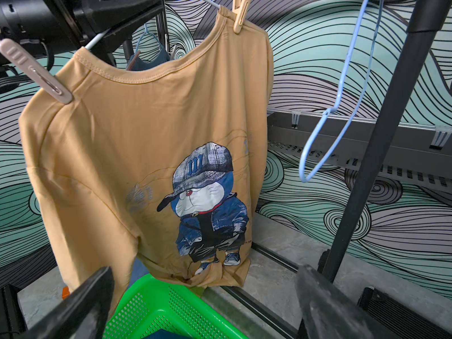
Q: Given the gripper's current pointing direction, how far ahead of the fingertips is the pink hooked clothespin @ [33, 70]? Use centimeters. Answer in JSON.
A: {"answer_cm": 13.2}
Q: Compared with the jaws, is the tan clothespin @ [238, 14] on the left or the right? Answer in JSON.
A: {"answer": "right"}
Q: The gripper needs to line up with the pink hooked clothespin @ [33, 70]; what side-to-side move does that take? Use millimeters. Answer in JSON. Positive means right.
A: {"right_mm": -158}
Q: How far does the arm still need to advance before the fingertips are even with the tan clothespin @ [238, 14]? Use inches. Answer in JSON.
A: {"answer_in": 10.8}
